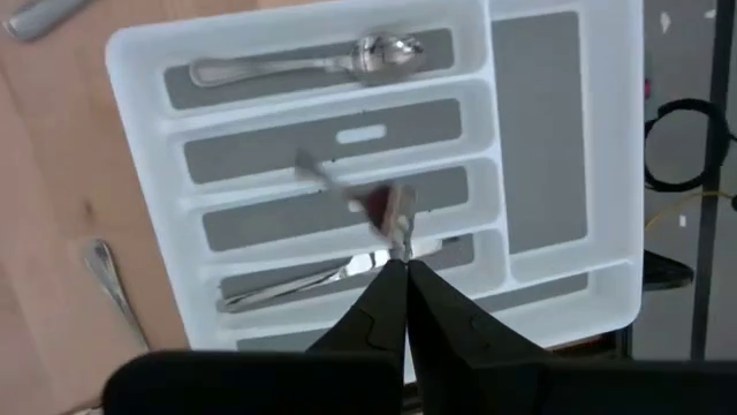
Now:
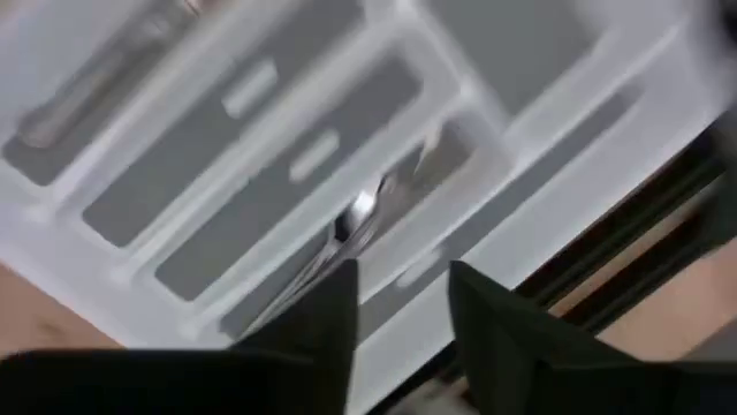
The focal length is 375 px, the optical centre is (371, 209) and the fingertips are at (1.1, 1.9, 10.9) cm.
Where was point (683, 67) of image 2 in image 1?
[625, 283]
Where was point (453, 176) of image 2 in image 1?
[457, 267]
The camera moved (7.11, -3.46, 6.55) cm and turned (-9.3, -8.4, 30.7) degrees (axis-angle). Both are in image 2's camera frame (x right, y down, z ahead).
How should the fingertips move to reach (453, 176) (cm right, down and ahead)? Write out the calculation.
Match in image 1: (457, 267)
Lens distortion: small
Without the rotation = (457, 267) rotated by (9.3, 8.4, -30.7) degrees = (517, 141)
Parallax in x = 517 - 453 = 64 px
Pixels from centre = 517 - 371 = 146 px
Depth = (focal length × move right - pixels from centre × move ahead) / parallax = (375 × 7.11 - 146 × 6.55) / 64 = (2666.25 - 956.3) / 64 = 1709.95 / 64 = 26.7 cm
Right of the camera = (x - centre x) × depth / focal length = (453 - 371) × 26.7 / 375 = 5.8 cm
Down from the camera = (y - centre y) × depth / focal length = (176 - 209) × 26.7 / 375 = -2.3 cm
From the fingertips = (right, down, depth) - fingertips = (5.8, -2.3, 26.7) - (1.1, 1.9, 10.9) = (4.7, -4.2, 15.8) cm
If I closed now, would that point be between the fingertips? no
